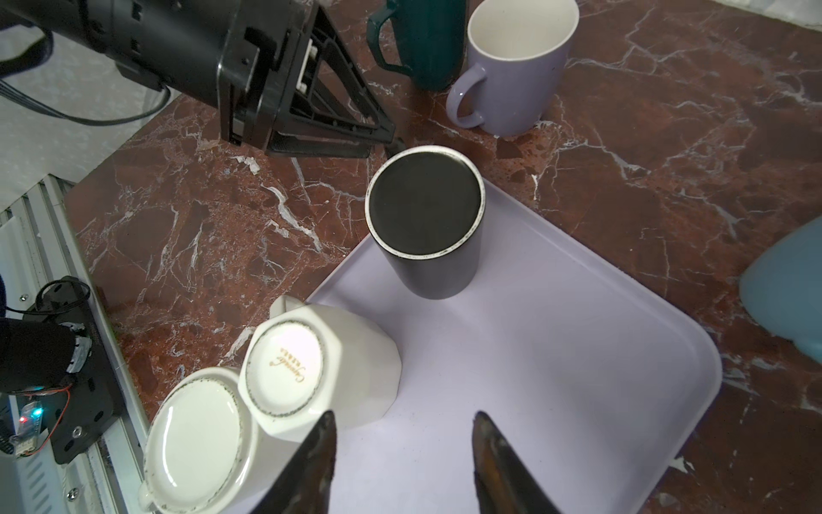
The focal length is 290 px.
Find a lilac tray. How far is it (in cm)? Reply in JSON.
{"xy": [592, 372], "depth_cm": 22.0}
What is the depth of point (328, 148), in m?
0.221
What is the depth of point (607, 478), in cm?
19.7
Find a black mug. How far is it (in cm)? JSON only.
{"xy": [426, 188], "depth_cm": 19.3}
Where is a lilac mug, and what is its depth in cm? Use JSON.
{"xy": [520, 33], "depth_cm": 27.8}
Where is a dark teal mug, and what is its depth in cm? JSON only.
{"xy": [426, 22], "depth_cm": 26.9}
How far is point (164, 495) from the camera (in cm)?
17.4
